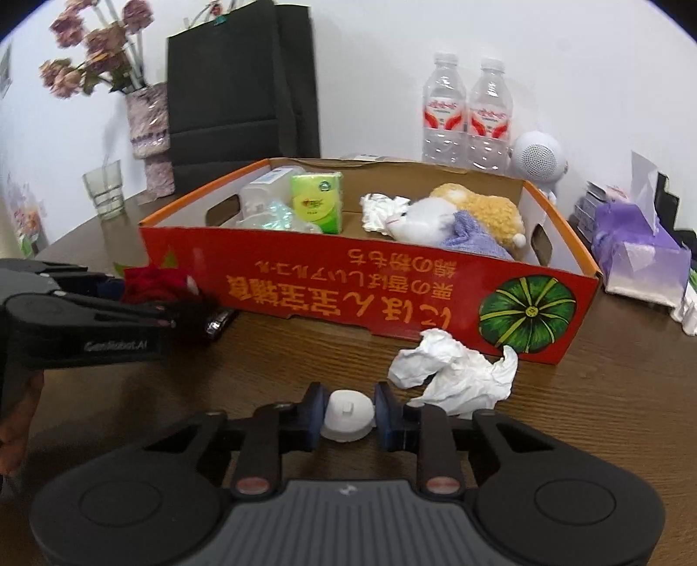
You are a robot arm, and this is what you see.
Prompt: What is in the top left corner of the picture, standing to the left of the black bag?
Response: A vase of pink flowers

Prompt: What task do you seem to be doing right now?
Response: Gripping a small white round object

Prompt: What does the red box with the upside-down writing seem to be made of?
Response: It seems to be made of cardboard.

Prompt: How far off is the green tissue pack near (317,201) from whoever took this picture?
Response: 314 mm

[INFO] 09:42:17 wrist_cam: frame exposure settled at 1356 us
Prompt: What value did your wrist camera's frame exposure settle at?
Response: 1356 us

